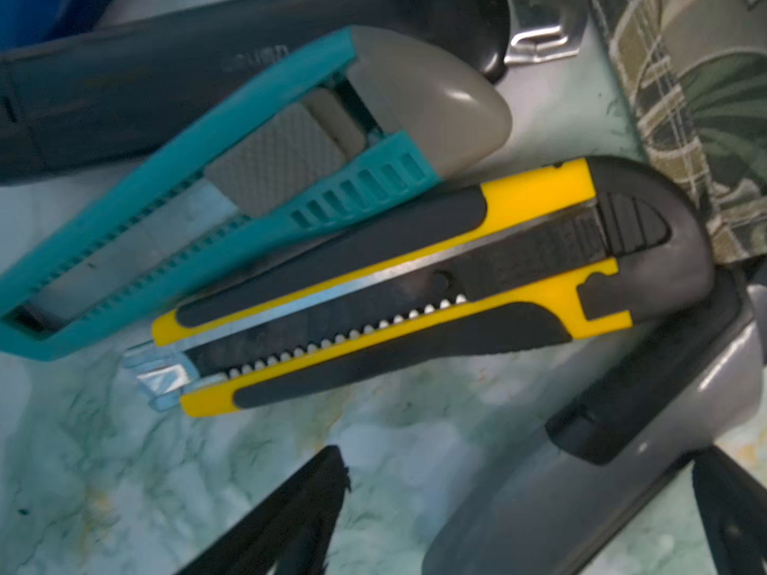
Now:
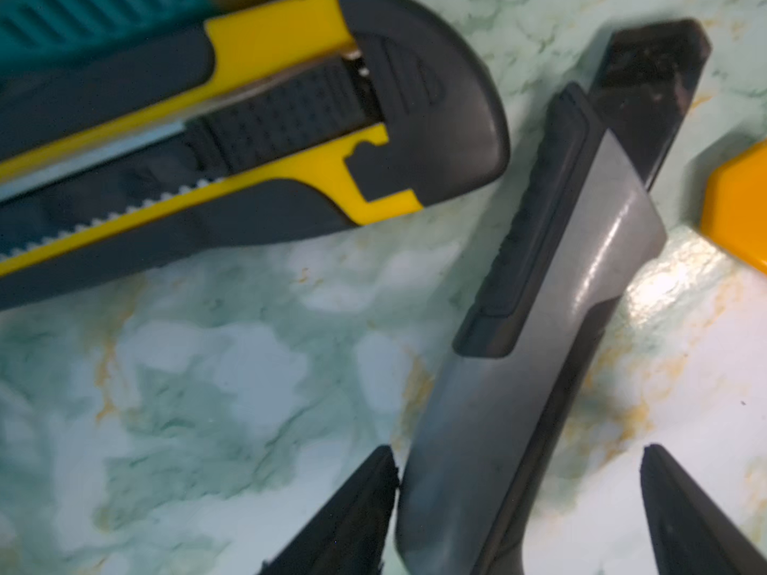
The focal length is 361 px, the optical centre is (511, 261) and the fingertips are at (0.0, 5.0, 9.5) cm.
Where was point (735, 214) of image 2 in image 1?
out of view
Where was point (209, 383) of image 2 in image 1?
[396, 478]
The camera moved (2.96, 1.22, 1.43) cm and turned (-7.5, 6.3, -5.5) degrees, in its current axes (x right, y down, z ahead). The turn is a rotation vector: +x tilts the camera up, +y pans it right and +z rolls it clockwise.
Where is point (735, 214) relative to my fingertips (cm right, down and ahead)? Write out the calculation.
Same point in image 1: out of view, so can't triangulate
Estimated depth ≈ 8.1 cm
Right of the camera = (x − centre x) × depth ÷ focal length = (735 − 511) × 8.1 ÷ 361 = 5.0 cm
Down from the camera = (y − centre y) × depth ÷ focal length = (214 − 261) × 8.1 ÷ 361 = -1.1 cm
From the fingertips = (right, down, depth) − fingertips = (5.0, -1.1, 8.1) − (0.0, 5.0, 9.5) = (5.0, -6.1, -1.4) cm
Between the fingers? no
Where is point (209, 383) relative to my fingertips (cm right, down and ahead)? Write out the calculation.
Same point in image 1: (396, 478)
Lens distortion: small
Corrected for the turn = (396, 478) rotated by (7.5, -6.3, 5.5) degrees = (342, 413)
Parallax in x = 342 − 209 = 133 px
Pixels from centre = 342 − 511 = -169 px
Depth = (focal length × move right − pixels from centre × move ahead) ÷ parallax = (361 × 2.96 − (-169) × 1.43) ÷ 133 = (1068.56 − (-241.67)) ÷ 133 = 1310.23 ÷ 133 = 9.9 cm
Right of the camera ≈ -8.3 cm
Down from the camera ≈ 3.1 cm
From the fingertips = (right, down, depth) − fingertips = (-8.3, 3.1, 9.9) − (0.0, 5.0, 9.5) = (-8.3, -1.9, 0.4) cm
Between the fingers? no
